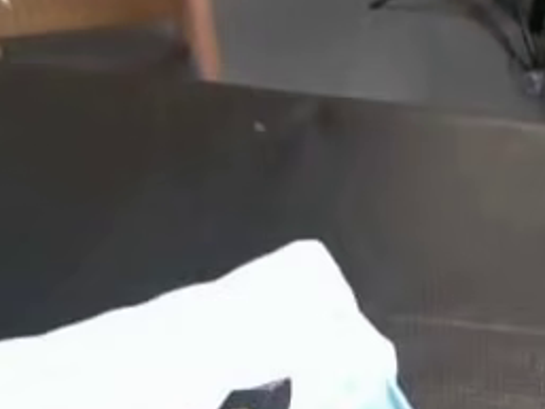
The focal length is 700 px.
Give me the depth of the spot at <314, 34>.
212.8 centimeters.
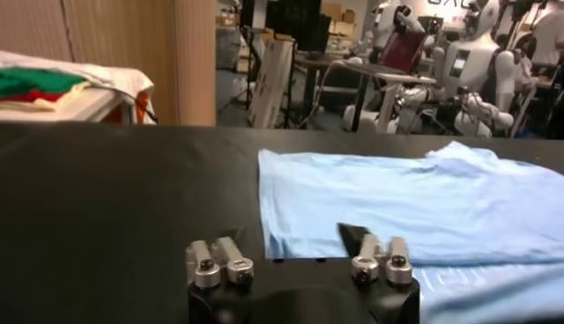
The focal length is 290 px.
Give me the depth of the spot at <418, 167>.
47.0 centimeters.
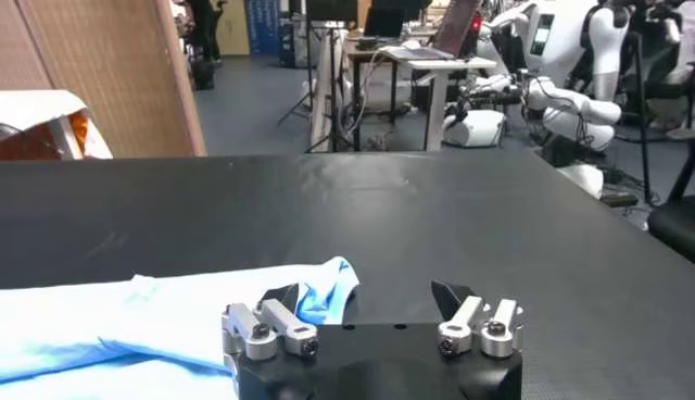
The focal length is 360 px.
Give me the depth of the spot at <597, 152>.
204.1 centimeters.
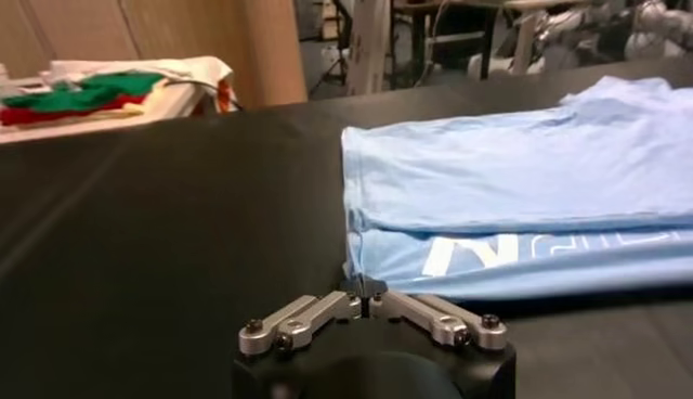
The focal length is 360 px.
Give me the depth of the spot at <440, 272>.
26.3 centimeters.
